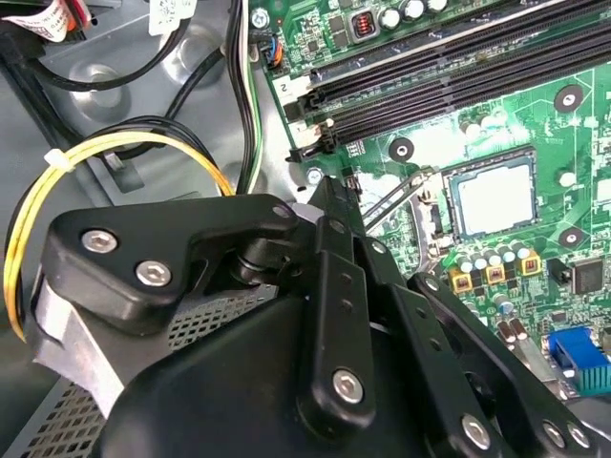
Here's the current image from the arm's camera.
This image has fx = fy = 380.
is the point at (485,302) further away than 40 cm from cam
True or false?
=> False
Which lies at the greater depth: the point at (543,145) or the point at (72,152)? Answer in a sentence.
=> When the point at (543,145) and the point at (72,152) are compared by camera distance, the farther is the point at (543,145).
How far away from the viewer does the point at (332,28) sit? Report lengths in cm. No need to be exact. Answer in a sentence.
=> The point at (332,28) is at a depth of 16 cm.
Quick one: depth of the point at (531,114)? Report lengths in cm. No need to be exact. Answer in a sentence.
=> The point at (531,114) lies at roughly 17 cm from the camera.
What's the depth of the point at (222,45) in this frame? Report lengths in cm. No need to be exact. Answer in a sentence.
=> In camera coordinates, the point at (222,45) has a depth of 16 cm.
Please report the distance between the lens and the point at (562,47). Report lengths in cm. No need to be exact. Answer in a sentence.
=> The estimated depth of the point at (562,47) from the camera is 15 cm.
